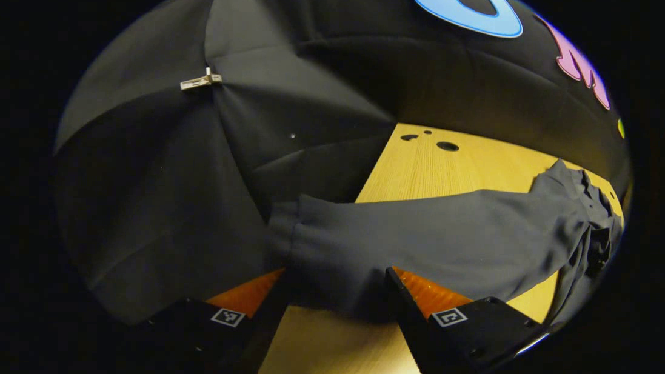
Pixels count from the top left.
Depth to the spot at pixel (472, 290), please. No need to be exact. 12 cm
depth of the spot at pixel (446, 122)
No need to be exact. 43 cm
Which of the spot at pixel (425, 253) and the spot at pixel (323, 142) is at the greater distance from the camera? the spot at pixel (323, 142)
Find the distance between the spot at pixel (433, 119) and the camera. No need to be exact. 44 cm
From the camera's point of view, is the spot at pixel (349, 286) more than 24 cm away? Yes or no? no
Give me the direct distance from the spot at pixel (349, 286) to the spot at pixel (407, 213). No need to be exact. 11 cm
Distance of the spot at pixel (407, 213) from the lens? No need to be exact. 21 cm
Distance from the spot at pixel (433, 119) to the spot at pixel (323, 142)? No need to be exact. 31 cm
